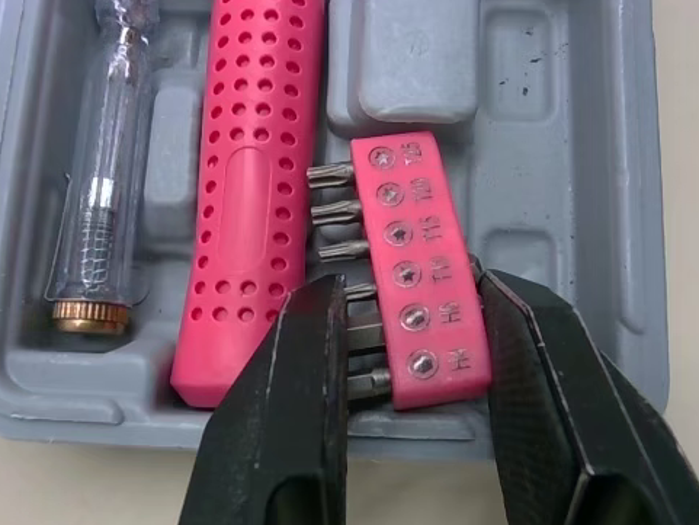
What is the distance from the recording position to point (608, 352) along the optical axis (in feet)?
0.31

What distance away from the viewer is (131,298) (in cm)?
10.8

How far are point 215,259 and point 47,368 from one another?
0.03 meters

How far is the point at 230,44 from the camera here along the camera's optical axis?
10.9 cm

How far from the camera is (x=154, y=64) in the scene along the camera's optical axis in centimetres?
12.0

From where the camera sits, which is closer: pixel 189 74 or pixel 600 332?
pixel 600 332

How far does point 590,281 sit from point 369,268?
0.04 meters

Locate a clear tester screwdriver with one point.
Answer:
(99, 181)

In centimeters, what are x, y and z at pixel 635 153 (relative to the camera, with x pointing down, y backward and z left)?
(-1.9, -9.7, -5.0)

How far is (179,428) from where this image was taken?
3.65 inches

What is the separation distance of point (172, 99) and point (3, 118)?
0.03m

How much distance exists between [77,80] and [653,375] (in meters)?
0.12

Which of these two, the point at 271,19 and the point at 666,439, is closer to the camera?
the point at 666,439

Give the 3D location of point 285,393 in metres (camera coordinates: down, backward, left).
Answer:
(0.015, -0.067, 0.007)

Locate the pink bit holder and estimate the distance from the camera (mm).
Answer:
(419,268), 94 mm

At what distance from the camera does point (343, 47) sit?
11.2 centimetres

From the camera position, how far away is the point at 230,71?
0.355ft

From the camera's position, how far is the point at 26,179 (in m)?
0.10
